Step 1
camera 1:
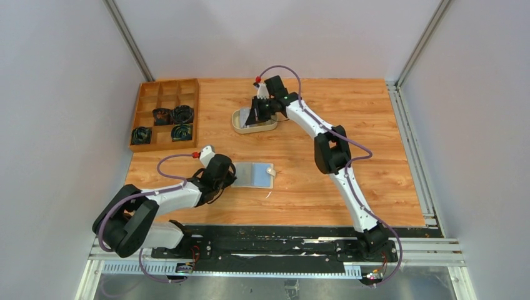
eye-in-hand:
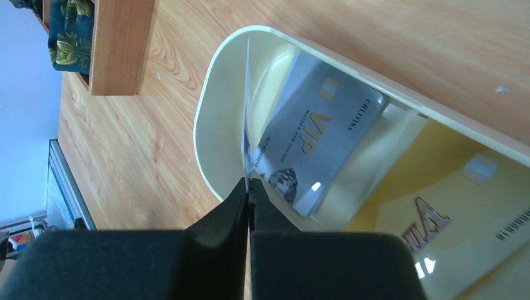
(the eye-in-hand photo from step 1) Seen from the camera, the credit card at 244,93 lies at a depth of 17.8 cm.
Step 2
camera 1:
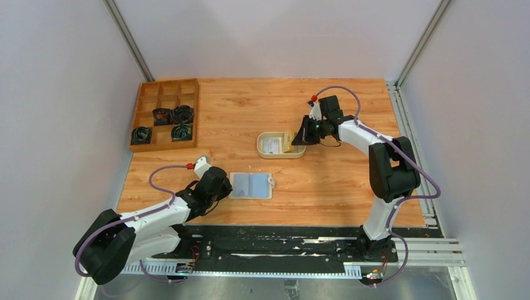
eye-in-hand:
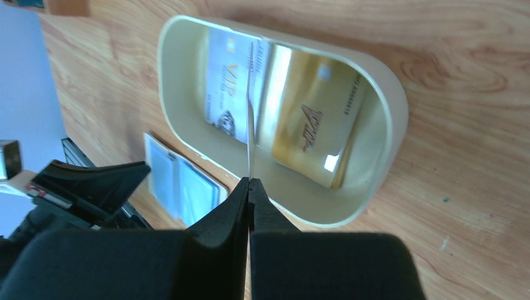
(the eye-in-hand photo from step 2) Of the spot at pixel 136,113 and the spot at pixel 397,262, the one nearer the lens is the spot at pixel 397,262.
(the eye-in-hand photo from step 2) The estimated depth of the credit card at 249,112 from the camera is 21.4 cm.
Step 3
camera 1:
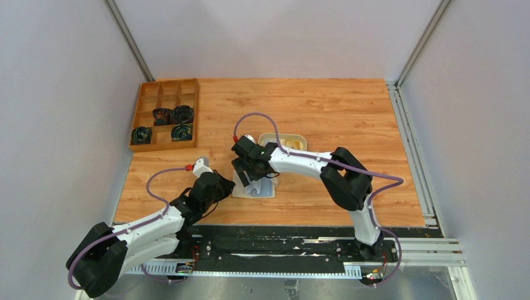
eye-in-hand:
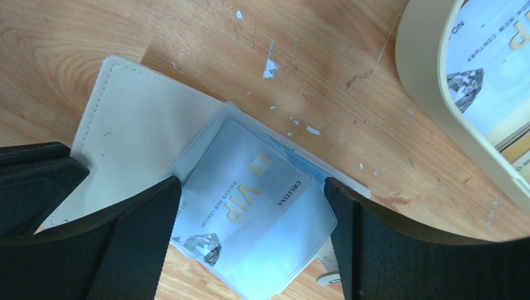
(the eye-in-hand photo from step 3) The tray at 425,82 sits 10.6 cm from the camera.
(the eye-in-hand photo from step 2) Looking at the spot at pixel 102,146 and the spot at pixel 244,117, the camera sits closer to the spot at pixel 244,117.
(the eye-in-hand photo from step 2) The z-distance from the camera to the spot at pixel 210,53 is 22.5 cm.
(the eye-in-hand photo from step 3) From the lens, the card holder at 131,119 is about 12.4 cm away.
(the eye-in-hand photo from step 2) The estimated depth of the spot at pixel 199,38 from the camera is 22.2 cm.
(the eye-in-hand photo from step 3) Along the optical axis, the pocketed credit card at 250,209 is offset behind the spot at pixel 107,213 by 5.3 cm.
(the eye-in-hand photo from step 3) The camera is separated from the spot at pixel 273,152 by 13.7 cm.
